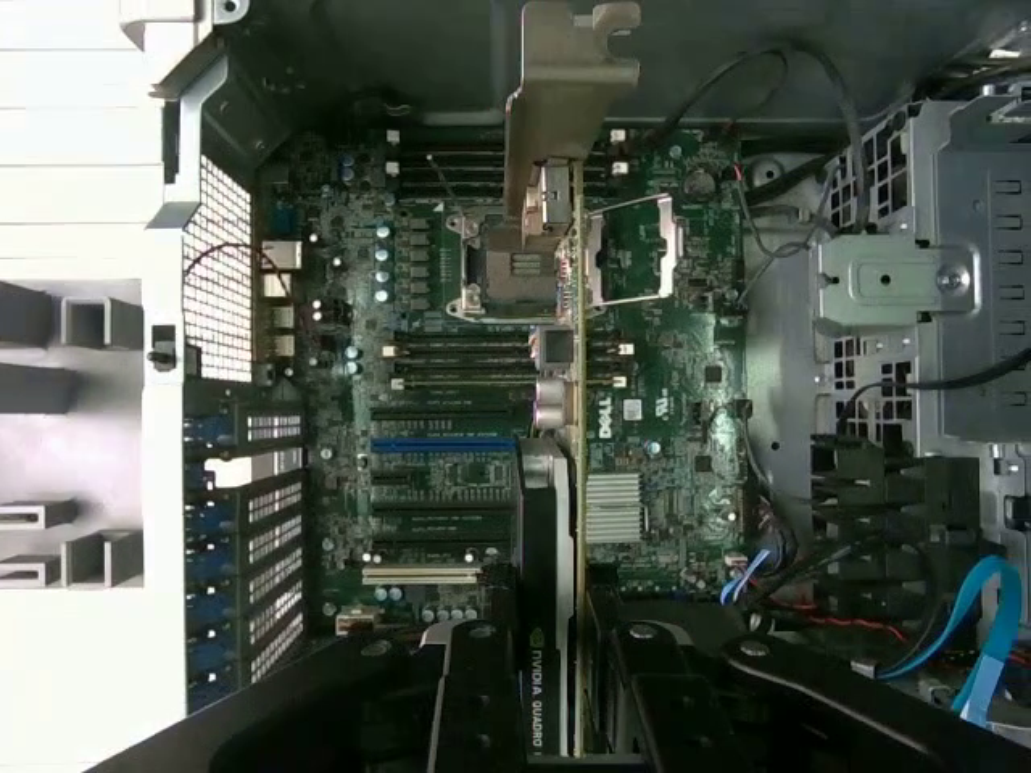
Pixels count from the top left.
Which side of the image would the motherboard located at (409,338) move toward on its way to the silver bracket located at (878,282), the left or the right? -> right
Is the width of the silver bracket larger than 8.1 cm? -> No
